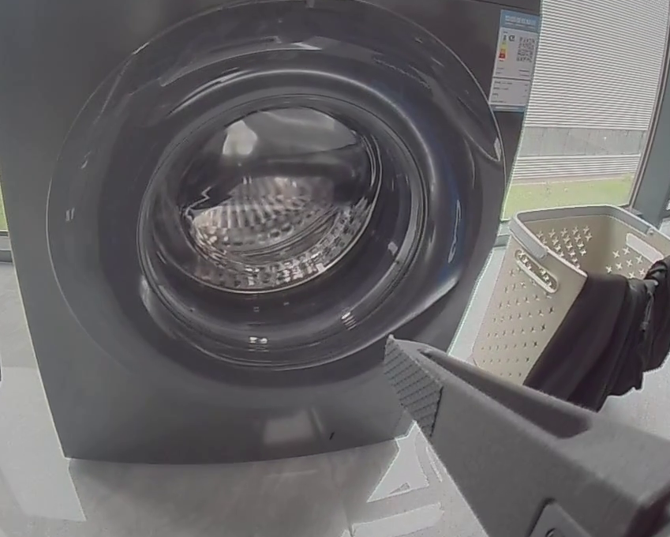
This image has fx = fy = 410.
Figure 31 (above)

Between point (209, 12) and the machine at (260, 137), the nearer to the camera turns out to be point (209, 12).
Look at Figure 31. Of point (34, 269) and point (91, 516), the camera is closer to point (34, 269).
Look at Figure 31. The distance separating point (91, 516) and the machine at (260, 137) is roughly 0.601 metres.
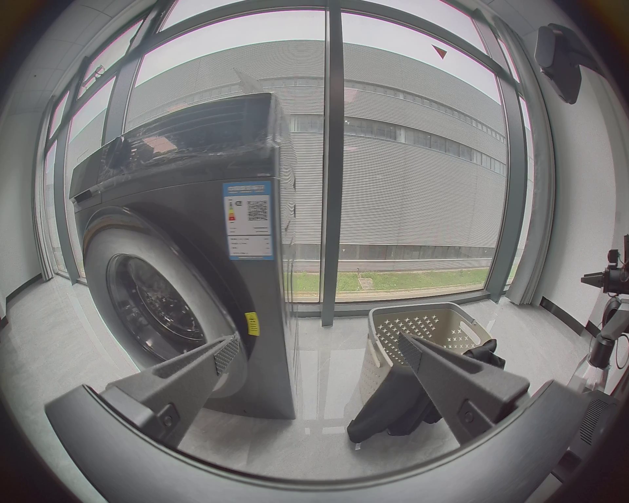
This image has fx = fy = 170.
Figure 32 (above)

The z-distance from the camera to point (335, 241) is 0.754 metres.
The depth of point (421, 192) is 0.828 metres.
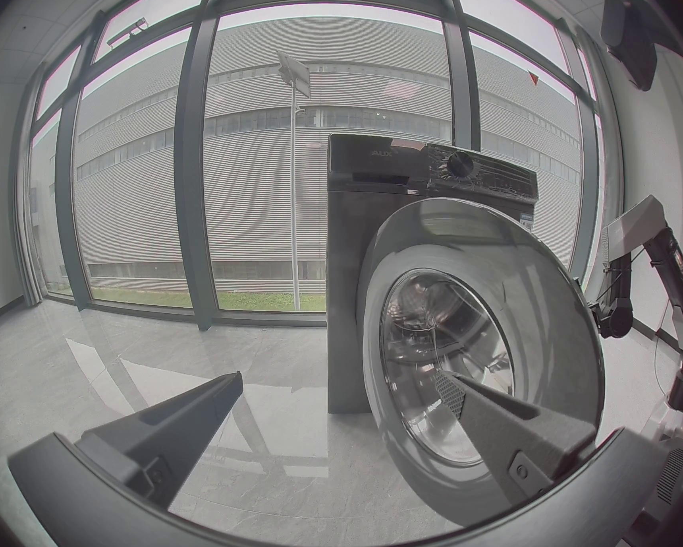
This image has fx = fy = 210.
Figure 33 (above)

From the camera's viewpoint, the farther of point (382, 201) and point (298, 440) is point (298, 440).
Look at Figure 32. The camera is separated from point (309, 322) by 0.942 metres.
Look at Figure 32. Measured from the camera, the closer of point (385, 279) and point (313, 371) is point (313, 371).
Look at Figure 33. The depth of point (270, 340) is 1.034 metres.
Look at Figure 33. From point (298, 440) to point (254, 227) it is 0.986 metres.
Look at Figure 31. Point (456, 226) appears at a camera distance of 0.462 metres.
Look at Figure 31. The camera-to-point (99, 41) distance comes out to 0.261 metres.
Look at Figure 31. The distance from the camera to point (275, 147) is 0.417 metres.
